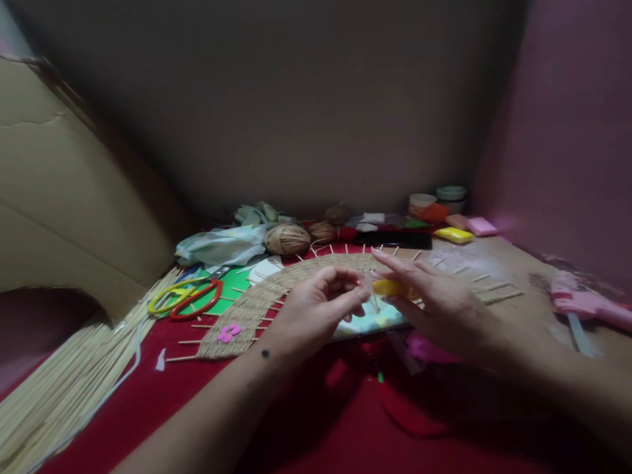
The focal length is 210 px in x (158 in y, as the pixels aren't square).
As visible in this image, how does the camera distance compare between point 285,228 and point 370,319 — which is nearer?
point 370,319

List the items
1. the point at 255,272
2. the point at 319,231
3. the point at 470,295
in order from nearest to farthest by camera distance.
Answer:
the point at 470,295, the point at 255,272, the point at 319,231

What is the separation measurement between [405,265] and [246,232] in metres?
0.337

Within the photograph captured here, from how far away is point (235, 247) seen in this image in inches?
17.10

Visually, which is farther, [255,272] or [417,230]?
[417,230]

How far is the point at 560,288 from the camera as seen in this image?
0.247 m

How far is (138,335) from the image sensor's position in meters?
0.317

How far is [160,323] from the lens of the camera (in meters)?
0.340

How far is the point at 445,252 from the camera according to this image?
1.259 feet

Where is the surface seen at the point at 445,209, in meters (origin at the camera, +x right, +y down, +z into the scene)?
(0.304, -0.086, 0.465)

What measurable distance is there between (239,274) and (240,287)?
4.7 cm

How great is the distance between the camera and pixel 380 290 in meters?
0.213

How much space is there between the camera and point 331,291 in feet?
0.727

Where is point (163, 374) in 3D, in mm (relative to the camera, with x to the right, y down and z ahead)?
(-176, 213, 259)

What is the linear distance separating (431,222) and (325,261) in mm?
305

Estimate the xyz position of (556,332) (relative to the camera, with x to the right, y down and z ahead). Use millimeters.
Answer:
(278, 147, 221)

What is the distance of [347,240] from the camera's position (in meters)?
0.469

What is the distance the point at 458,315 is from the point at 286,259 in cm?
33.9

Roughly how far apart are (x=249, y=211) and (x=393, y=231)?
339mm

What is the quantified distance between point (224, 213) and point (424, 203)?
492 millimetres

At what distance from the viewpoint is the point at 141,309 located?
14.15 inches

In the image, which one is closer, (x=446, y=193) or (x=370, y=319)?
(x=370, y=319)

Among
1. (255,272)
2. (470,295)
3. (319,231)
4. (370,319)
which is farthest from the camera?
(319,231)
